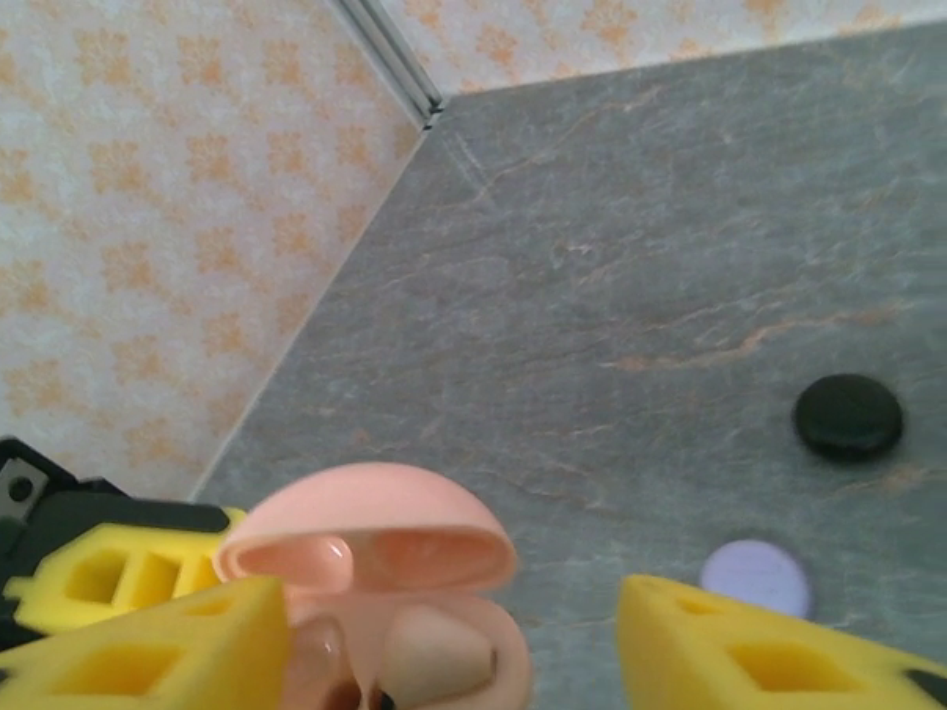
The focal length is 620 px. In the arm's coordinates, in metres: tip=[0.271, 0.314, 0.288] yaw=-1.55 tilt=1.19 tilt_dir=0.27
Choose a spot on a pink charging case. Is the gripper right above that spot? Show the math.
Pink charging case: pixel (500, 677)
Going straight down, the gripper lands at: (453, 602)
Error right in the picture ≈ 0.004 m
Error up in the picture ≈ -0.010 m
Picture right, in the arm's axes = (cos(yaw), sin(yaw)) = (cos(-1.55), sin(-1.55)) = (0.021, -1.000)
Picture up, in the arm's axes = (-sin(yaw), cos(yaw)) = (1.000, 0.021)
Move = error right · picture right + error up · picture up = 0.004 · (0.021, -1.000) + (-0.010) · (1.000, 0.021) = (-0.010, -0.004) m
New position = tip + move = (0.271, 0.314) + (-0.010, -0.004) = (0.261, 0.310) m
Length of the move = √((-0.010)² + (-0.004)²) = 0.011 m
Lined up (within 0.02 m)? 0.011 < 0.02, so yes
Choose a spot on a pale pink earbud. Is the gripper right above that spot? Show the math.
Pale pink earbud: pixel (440, 651)
Going straight down, the gripper lands at: (453, 602)
Error right in the picture ≈ -0.001 m
Error up in the picture ≈ -0.007 m
Picture right, in the arm's axes = (cos(yaw), sin(yaw)) = (cos(-1.55), sin(-1.55)) = (0.021, -1.000)
Picture up, in the arm's axes = (-sin(yaw), cos(yaw)) = (1.000, 0.021)
Move = error right · picture right + error up · picture up = -0.001 · (0.021, -1.000) + (-0.007) · (1.000, 0.021) = (-0.007, 0.001) m
New position = tip + move = (0.271, 0.314) + (-0.007, 0.001) = (0.264, 0.315) m
Length of the move = √((-0.007)² + 0.001²) = 0.007 m
Lined up (within 0.02 m)? 0.007 < 0.02, so yes
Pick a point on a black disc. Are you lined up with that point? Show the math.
Black disc: pixel (848, 415)
Going straight down, the gripper lands at: (453, 602)
Error right in the picture ≈ 0.084 m
Error up in the picture ≈ 0.144 m
Picture right, in the arm's axes = (cos(yaw), sin(yaw)) = (cos(-1.55), sin(-1.55)) = (0.021, -1.000)
Picture up, in the arm's axes = (-sin(yaw), cos(yaw)) = (1.000, 0.021)
Move = error right · picture right + error up · picture up = 0.084 · (0.021, -1.000) + 0.144 · (1.000, 0.021) = (0.146, -0.081) m
New position = tip + move = (0.271, 0.314) + (0.146, -0.081) = (0.417, 0.233) m
Length of the move = √(0.146² + (-0.081)²) = 0.167 m
Lined up (within 0.02 m)? 0.167 ≥ 0.02, so no
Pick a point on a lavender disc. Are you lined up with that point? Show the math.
Lavender disc: pixel (757, 577)
Going straight down, the gripper lands at: (453, 602)
Error right in the picture ≈ 0.019 m
Error up in the picture ≈ 0.075 m
Picture right, in the arm's axes = (cos(yaw), sin(yaw)) = (cos(-1.55), sin(-1.55)) = (0.021, -1.000)
Picture up, in the arm's axes = (-sin(yaw), cos(yaw)) = (1.000, 0.021)
Move = error right · picture right + error up · picture up = 0.019 · (0.021, -1.000) + 0.075 · (1.000, 0.021) = (0.075, -0.017) m
New position = tip + move = (0.271, 0.314) + (0.075, -0.017) = (0.346, 0.297) m
Length of the move = √(0.075² + (-0.017)²) = 0.077 m
Lined up (within 0.02 m)? 0.077 ≥ 0.02, so no
